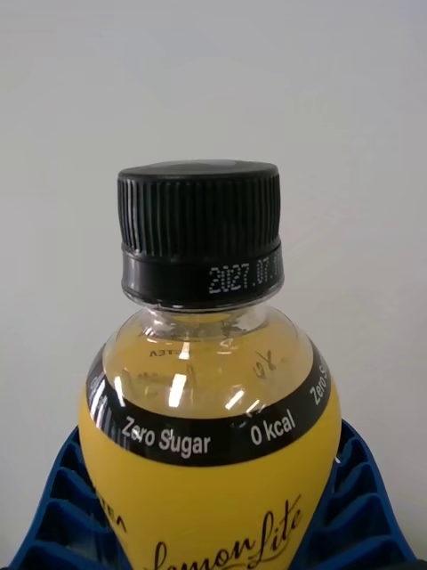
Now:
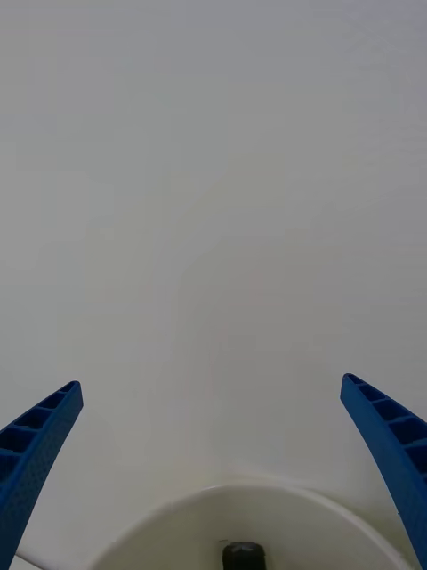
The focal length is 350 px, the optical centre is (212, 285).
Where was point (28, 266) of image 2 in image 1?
[60, 327]
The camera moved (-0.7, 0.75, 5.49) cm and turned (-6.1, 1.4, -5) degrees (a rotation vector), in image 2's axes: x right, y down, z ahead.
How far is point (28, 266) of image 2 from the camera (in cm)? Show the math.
Match in image 1: (60, 327)
Lens distortion: small
With the camera's turn undone = (60, 327) rotated by (6.1, -1.4, 5) degrees = (49, 276)
Parallax in x = 49 − 28 = 21 px
Pixels from centre = 49 − 212 = -163 px
Depth = (focal length × move right − pixels from centre × move ahead) / parallax = (350 × (-0.7) − (-163) × 5.49) / 21 = (-245 − (-894.87)) / 21 = 649.87 / 21 = 30.9 cm
